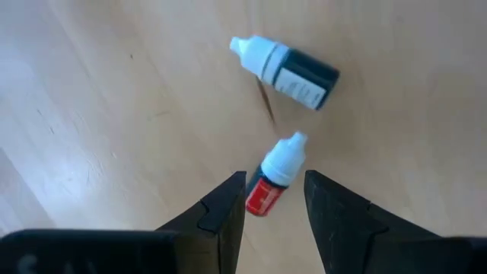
| object width the tiny bottle at column 301, row 77 (metres) | 0.02 |
| distance camera to the white cap at column 283, row 162 (metres) | 0.12 |
| d(the tiny bottle at column 301, row 77, the white cap at column 283, row 162) (metres) | 0.04 |
| the tiny bottle at column 301, row 77 z distance from camera (metres) | 0.10 |
